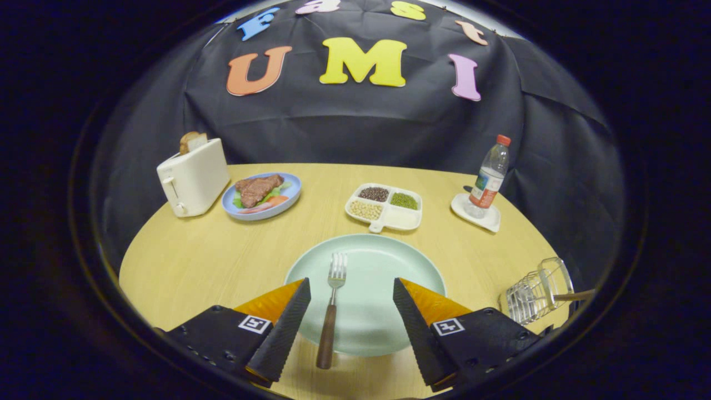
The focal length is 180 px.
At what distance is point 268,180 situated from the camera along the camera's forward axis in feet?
1.29

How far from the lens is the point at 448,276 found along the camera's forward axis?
0.770 ft

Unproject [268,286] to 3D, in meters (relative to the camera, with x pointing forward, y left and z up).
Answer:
(0.198, 0.129, -0.132)

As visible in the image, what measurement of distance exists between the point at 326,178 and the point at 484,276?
0.48m

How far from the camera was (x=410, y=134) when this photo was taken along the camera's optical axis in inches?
27.63

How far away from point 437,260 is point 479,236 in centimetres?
14.0

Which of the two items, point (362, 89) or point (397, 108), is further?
point (397, 108)

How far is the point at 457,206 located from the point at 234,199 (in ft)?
1.80

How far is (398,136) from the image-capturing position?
0.71 m

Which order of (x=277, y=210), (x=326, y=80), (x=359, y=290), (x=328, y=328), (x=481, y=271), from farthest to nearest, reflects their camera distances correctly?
(x=326, y=80), (x=277, y=210), (x=481, y=271), (x=359, y=290), (x=328, y=328)

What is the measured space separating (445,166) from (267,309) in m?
0.91

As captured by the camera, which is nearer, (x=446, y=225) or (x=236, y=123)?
(x=446, y=225)

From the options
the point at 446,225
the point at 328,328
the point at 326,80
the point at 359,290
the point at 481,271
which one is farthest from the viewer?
the point at 326,80

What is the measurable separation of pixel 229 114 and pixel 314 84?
40.6 cm

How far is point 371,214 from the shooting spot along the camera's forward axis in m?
0.35

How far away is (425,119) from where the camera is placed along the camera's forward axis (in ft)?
2.17

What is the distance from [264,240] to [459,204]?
458 mm

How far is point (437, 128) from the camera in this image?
2.252 feet

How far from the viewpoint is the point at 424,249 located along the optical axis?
29.2 centimetres

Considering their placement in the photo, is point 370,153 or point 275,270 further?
point 370,153

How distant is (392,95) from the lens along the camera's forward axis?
59.9 centimetres

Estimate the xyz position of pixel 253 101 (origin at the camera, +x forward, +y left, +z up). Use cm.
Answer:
(52.3, 44.9, 49.2)

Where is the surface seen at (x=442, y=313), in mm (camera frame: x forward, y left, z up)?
(80, -50, -76)
